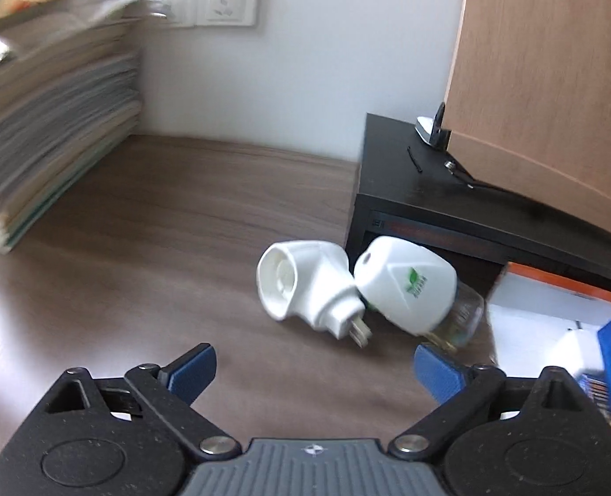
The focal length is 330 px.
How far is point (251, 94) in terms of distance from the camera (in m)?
0.41

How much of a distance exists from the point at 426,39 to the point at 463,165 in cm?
19.4

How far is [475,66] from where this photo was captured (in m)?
0.22

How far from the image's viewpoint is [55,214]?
0.30m

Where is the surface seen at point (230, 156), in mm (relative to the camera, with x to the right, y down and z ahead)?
(-98, -121, 412)

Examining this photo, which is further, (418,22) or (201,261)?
(418,22)

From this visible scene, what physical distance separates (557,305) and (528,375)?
0.08 metres

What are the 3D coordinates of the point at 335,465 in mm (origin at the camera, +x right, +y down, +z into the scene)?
(5, 39, 50)

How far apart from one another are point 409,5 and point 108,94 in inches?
15.72

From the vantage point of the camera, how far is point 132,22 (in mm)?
340

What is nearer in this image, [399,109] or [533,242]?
[533,242]

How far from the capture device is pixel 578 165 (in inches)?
9.13

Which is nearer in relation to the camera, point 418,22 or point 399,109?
point 418,22

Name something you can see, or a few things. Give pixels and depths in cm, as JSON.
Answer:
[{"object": "vaporizer", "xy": [406, 292], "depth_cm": 19.0}, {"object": "bare plug adapter", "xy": [304, 286], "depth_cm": 20.0}]

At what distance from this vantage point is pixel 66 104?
284 millimetres

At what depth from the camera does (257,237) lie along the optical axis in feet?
0.98

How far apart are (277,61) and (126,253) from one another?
0.960ft

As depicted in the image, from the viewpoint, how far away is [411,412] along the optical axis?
0.18 meters
